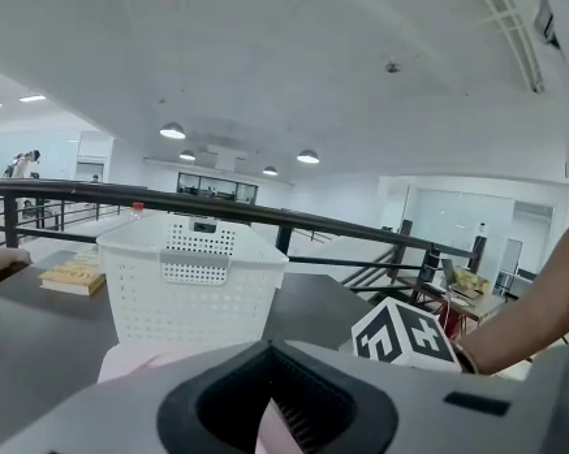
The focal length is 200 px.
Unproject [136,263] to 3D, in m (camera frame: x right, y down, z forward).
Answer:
(-0.171, 0.041, 0.187)

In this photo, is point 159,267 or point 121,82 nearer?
point 159,267

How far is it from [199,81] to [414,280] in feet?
14.247

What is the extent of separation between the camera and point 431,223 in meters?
4.008

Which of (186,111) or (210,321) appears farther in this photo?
(186,111)

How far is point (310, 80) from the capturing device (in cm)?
292.3

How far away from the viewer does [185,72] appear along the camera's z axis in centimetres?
274.2

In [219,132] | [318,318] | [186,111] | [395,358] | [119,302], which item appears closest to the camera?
[395,358]

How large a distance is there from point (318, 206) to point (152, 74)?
501.5 centimetres

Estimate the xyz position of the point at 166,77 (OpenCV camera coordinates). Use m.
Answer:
(-2.108, -2.844, 2.784)

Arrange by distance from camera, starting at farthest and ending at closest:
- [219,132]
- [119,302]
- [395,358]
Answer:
[219,132], [119,302], [395,358]

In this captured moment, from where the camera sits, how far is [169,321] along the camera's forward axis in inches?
8.80

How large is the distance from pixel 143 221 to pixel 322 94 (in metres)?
3.900

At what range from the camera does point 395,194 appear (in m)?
4.637

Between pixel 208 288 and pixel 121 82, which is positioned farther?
pixel 121 82

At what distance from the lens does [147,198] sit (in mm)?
665

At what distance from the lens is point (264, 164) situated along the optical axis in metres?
6.025

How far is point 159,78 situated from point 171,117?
142.9cm

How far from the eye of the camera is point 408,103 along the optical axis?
2962mm

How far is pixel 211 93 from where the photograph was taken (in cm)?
337.9

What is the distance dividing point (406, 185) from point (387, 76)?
2746 mm

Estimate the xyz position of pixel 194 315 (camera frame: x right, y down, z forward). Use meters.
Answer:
(-0.121, 0.121, 0.234)

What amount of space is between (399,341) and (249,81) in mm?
4059
